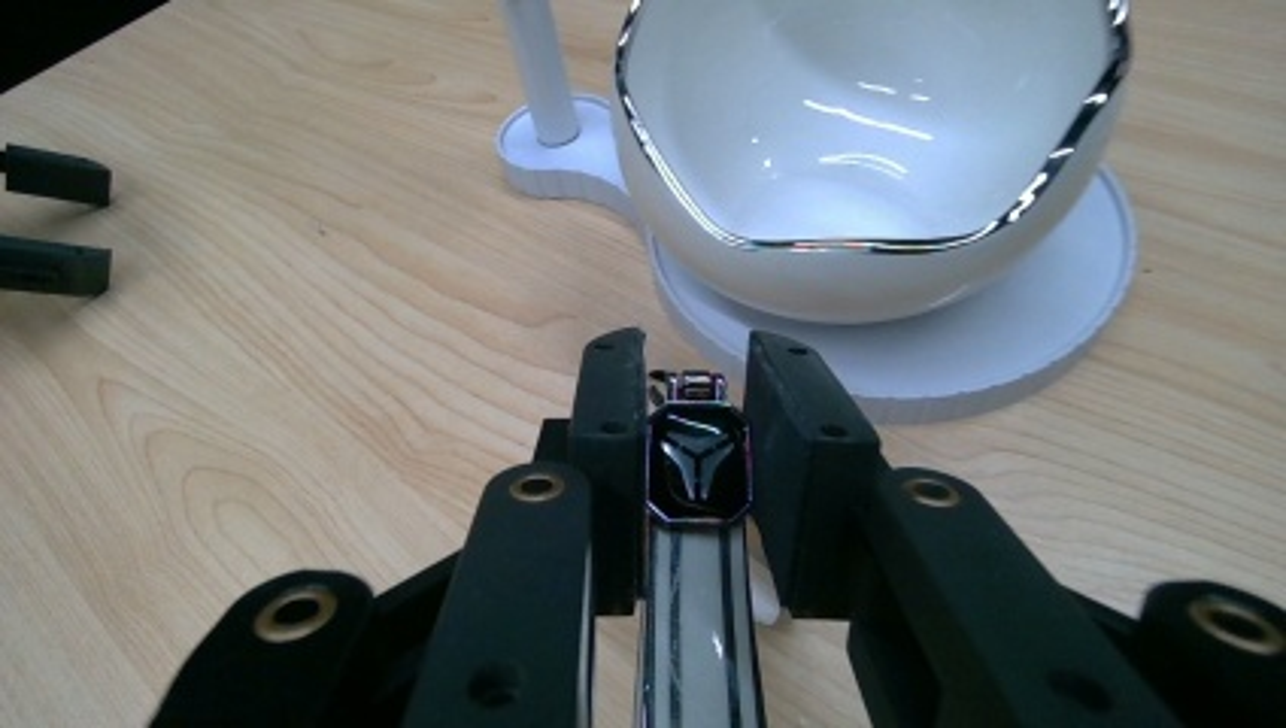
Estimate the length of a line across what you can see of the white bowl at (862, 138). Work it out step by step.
Physical span ≈ 12.0 cm
Edges: (620, 162), (1099, 162)
Span in pixels = 1099 - 620 = 479 px
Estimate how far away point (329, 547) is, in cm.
21.3
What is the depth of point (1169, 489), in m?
0.184
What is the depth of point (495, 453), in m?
0.223
